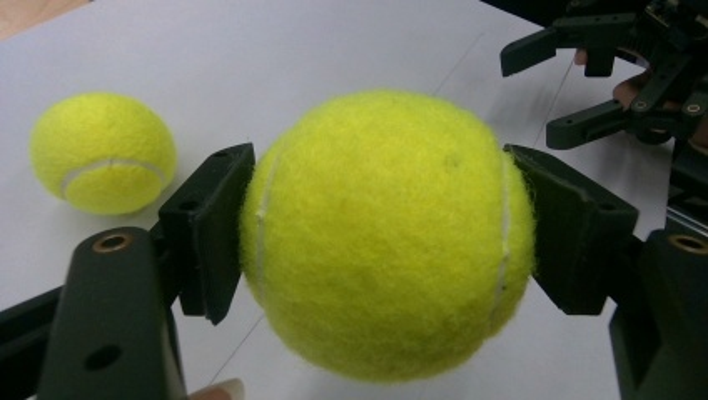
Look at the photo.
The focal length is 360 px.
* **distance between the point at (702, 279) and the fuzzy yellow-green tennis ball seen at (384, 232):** 55 mm
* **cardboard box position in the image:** can't see any cardboard box
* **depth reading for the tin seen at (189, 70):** not found
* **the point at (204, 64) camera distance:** 295 mm
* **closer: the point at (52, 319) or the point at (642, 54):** the point at (52, 319)
